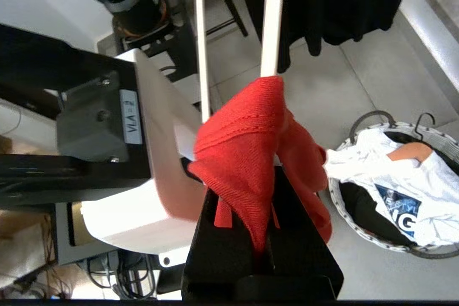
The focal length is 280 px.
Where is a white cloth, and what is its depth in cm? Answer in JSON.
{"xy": [438, 208], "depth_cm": 67.0}
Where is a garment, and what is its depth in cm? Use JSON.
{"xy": [332, 20], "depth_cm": 69.4}
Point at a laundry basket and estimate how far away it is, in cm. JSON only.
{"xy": [436, 138], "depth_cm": 76.3}
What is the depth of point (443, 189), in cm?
68.8
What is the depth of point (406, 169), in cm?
73.3
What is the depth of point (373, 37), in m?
1.219
